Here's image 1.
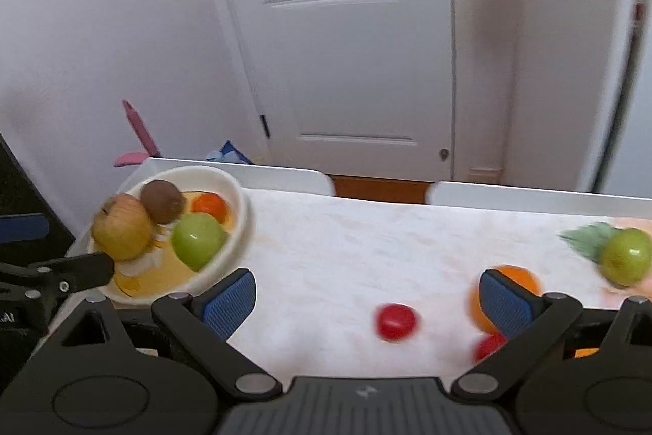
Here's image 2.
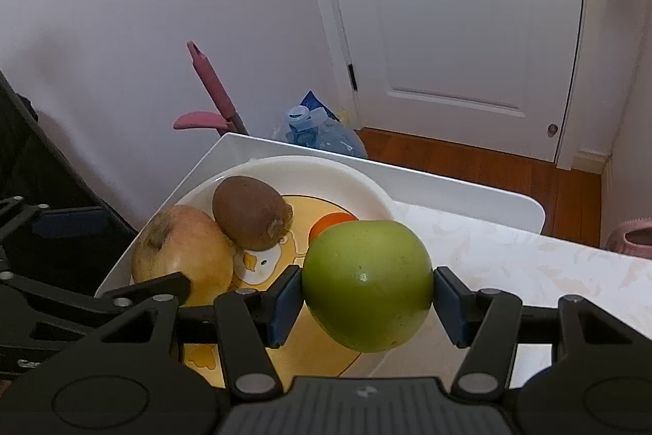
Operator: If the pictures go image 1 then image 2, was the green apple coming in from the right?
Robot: No.
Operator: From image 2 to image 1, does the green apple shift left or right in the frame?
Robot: Left.
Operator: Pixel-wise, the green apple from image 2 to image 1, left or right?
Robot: Left.
